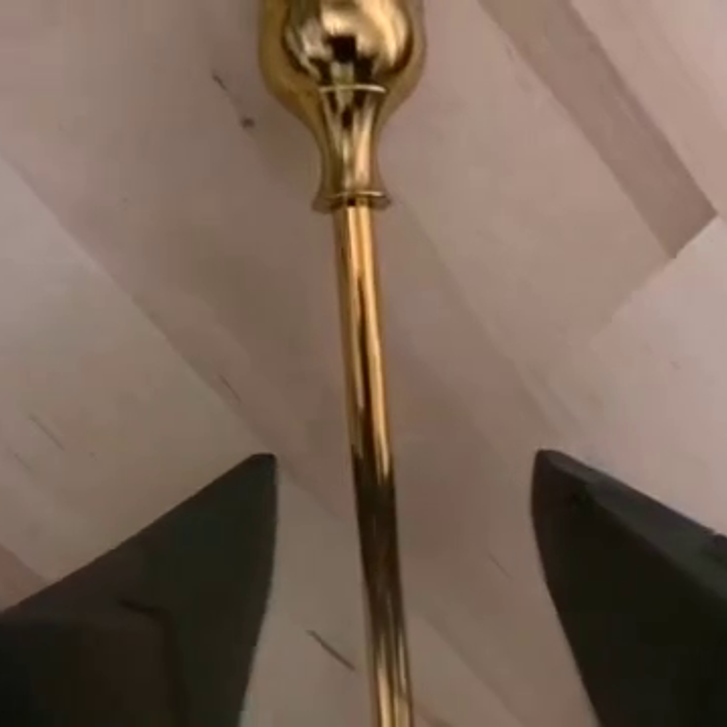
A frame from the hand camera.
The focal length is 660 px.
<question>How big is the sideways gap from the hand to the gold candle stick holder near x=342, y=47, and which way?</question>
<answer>Left: 1.1 centimeters</answer>
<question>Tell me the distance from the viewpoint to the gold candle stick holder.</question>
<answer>8.8 centimeters</answer>
